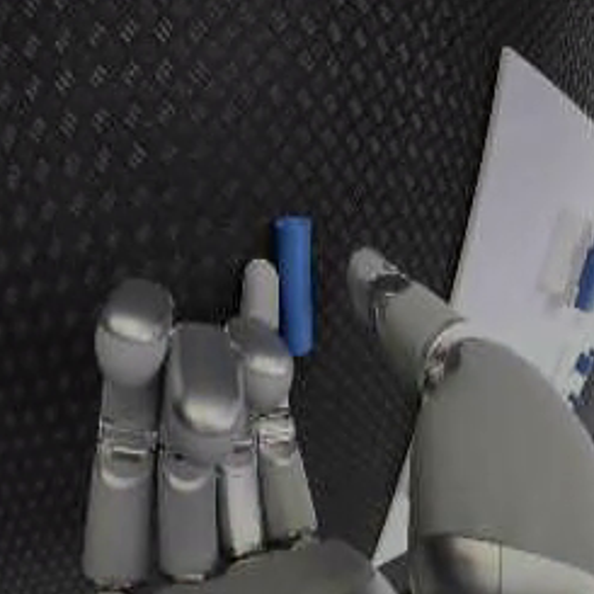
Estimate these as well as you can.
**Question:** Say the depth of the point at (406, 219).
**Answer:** 0.163 meters.

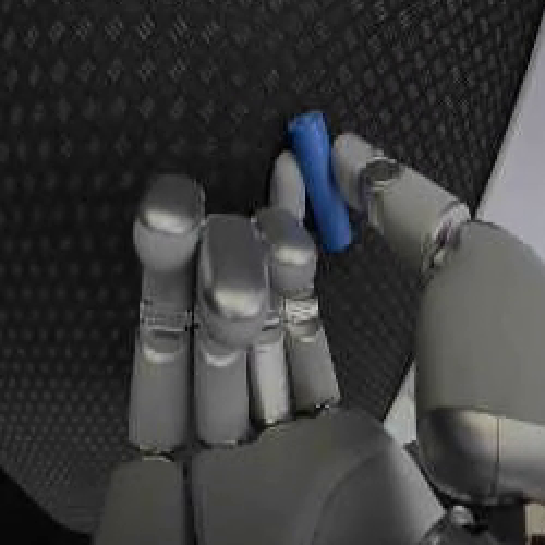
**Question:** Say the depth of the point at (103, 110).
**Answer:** 0.100 meters.

